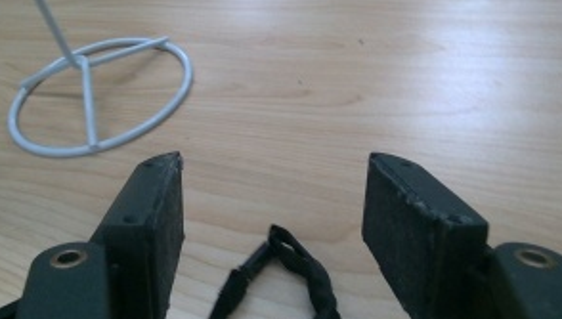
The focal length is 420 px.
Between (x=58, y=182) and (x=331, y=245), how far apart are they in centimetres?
16.4

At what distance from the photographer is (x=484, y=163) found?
0.220m

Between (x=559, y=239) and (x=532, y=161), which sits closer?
(x=559, y=239)

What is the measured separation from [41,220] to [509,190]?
0.790 ft

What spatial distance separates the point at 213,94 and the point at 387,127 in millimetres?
115

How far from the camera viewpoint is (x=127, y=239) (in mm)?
69

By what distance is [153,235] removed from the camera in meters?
0.071

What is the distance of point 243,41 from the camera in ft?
1.068

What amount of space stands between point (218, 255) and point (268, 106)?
0.110 m

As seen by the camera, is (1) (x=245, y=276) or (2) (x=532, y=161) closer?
(1) (x=245, y=276)

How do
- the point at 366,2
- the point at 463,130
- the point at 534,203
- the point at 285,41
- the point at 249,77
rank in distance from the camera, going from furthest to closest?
the point at 366,2 > the point at 285,41 > the point at 249,77 > the point at 463,130 > the point at 534,203

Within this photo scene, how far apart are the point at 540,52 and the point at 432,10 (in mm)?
83

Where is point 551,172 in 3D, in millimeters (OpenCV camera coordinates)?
(130, 7, 212)

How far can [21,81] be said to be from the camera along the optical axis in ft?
1.048

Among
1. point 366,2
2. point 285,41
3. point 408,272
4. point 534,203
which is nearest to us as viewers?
point 408,272

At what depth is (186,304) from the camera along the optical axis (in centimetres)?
17.8

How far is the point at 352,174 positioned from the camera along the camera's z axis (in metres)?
0.221

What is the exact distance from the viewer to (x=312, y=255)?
19.1cm

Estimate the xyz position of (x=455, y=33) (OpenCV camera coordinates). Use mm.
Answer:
(122, -88, 304)

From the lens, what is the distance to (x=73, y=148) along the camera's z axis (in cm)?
24.8

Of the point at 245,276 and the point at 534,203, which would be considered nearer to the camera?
the point at 245,276

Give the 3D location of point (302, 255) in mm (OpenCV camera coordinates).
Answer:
(9, 41, 178)

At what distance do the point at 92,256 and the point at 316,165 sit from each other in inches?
6.72
